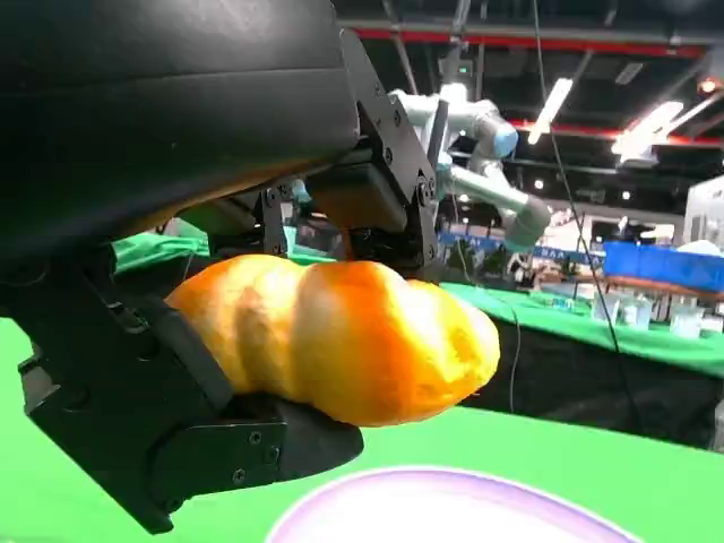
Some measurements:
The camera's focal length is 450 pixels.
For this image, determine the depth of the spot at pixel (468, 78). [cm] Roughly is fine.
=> I'd estimate 585cm.
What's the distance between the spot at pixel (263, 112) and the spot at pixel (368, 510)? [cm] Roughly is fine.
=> 23cm or so.
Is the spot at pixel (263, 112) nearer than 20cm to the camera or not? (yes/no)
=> yes
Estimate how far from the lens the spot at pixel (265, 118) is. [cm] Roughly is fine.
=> 7cm or so.
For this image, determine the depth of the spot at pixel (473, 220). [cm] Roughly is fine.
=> Its depth is about 537cm.
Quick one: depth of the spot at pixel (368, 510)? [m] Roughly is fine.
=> I'd say 0.24m.
